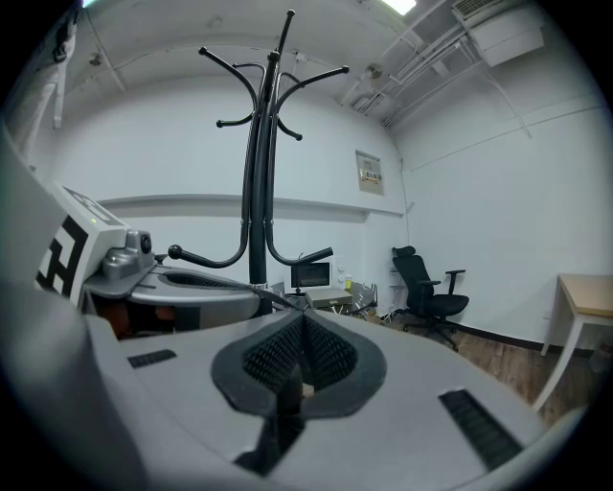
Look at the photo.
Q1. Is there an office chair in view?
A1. yes

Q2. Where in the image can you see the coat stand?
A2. (256,191)

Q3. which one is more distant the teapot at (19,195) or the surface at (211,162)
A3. no teapot in this image

